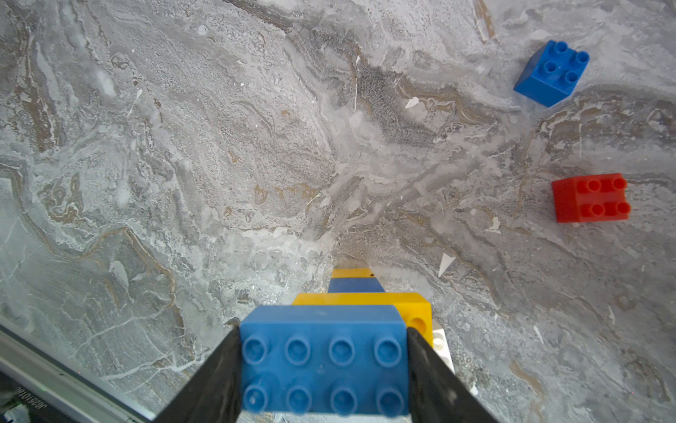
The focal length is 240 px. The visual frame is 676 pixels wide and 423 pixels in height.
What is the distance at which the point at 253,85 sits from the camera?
227 millimetres

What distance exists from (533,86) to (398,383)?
0.232 meters

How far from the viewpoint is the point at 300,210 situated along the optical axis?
8.37 inches

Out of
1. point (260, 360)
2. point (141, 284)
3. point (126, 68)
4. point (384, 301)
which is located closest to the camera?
point (260, 360)

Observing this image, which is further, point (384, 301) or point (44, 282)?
point (44, 282)

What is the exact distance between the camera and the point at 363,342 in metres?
0.083

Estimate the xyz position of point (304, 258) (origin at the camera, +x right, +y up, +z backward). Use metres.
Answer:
(-0.018, -0.041, -0.209)

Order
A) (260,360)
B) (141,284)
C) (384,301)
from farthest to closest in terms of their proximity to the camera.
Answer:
(141,284) → (384,301) → (260,360)

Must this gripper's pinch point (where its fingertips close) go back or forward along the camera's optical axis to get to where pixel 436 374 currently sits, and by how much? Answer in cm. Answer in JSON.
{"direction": "back", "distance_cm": 2.7}

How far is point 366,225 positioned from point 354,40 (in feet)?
0.528

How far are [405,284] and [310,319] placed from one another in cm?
13.4

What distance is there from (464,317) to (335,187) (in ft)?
0.479

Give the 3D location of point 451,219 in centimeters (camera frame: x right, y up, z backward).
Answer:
(10.7, -0.8, -19.9)

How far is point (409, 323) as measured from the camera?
112mm

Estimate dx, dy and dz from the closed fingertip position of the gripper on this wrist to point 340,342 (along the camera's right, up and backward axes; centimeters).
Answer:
(0.5, 0.6, 1.1)

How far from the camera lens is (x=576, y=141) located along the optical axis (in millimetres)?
194

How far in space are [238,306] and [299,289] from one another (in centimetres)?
5.7

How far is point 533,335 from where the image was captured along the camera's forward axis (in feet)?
0.610

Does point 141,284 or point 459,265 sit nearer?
point 459,265

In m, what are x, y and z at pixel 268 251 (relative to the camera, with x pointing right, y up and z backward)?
(-0.051, -0.036, -0.213)

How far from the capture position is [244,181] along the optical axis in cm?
22.0

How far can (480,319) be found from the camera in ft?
0.625

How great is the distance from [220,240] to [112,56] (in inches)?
8.54

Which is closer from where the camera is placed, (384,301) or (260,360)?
(260,360)

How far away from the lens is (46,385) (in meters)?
0.218

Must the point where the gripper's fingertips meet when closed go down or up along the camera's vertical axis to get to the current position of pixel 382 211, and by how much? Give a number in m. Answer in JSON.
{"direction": "up", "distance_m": 0.049}

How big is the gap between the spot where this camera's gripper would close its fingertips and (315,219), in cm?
12.3
